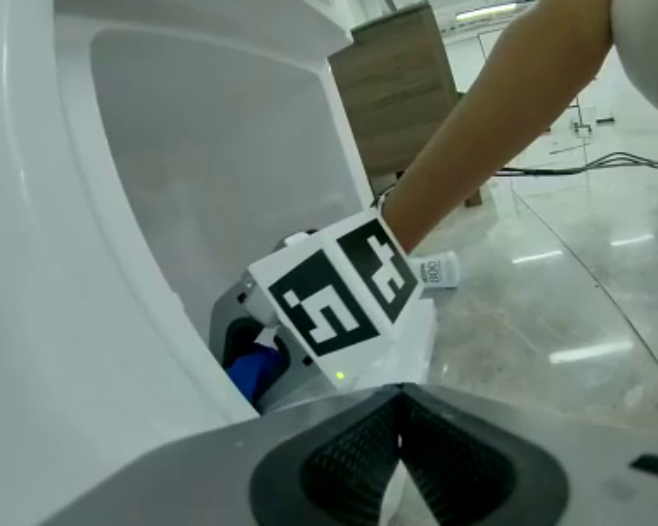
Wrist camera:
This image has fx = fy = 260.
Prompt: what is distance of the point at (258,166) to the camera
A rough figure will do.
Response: 32 centimetres

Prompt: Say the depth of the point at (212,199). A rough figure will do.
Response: 31 centimetres

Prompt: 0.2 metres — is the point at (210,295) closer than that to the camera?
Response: No

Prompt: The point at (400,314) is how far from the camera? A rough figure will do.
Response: 13 centimetres

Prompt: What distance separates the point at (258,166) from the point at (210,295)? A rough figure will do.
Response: 16 centimetres

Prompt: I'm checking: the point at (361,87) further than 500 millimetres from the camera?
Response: Yes

